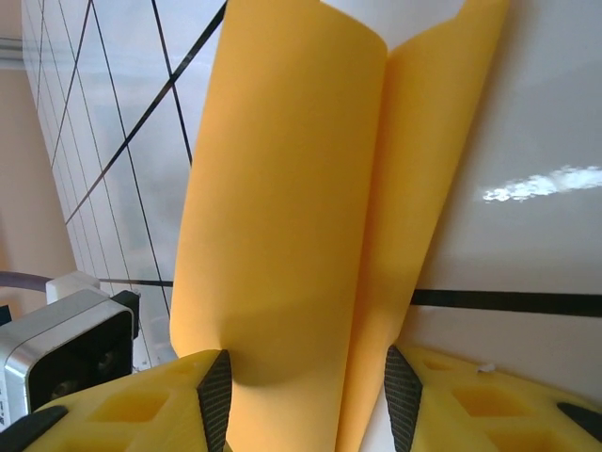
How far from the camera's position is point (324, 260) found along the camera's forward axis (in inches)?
3.44

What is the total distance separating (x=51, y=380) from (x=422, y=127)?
0.139 m

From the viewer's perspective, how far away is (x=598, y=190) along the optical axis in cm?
5.7

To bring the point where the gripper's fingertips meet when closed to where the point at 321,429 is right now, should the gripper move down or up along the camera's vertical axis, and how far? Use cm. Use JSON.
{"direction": "down", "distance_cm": 2.1}

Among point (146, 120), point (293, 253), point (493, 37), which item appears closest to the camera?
point (493, 37)

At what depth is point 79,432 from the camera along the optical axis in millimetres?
58

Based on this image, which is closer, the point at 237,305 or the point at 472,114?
the point at 472,114

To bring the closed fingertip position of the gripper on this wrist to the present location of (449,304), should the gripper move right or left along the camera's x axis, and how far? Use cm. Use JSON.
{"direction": "right", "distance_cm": 3.1}

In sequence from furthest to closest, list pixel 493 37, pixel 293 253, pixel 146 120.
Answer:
pixel 146 120 → pixel 293 253 → pixel 493 37

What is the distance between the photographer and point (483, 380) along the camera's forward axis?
2.77 inches

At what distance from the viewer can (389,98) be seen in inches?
3.12

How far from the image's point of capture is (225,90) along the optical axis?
8.4 centimetres

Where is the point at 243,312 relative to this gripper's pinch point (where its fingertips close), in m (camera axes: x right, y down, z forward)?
(-0.017, -0.014, 0.001)

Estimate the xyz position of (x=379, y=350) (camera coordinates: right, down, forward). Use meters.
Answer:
(0.020, 0.031, 0.095)

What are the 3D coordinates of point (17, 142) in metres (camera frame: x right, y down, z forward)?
(-0.507, -0.156, 0.658)

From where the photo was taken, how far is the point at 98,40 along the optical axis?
25.7 centimetres

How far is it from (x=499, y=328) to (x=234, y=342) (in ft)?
0.204

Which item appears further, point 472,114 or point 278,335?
point 278,335

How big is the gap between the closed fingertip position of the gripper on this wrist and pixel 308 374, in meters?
0.004

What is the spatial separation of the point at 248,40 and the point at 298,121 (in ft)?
0.068

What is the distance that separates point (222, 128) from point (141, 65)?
14.9cm

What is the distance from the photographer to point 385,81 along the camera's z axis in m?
0.080

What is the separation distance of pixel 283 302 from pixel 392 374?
3.2 centimetres

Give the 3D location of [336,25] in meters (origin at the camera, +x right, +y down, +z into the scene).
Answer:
(0.007, -0.040, 0.073)

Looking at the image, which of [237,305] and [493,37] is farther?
[237,305]

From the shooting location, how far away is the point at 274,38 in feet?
0.252

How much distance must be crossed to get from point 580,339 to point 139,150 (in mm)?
237
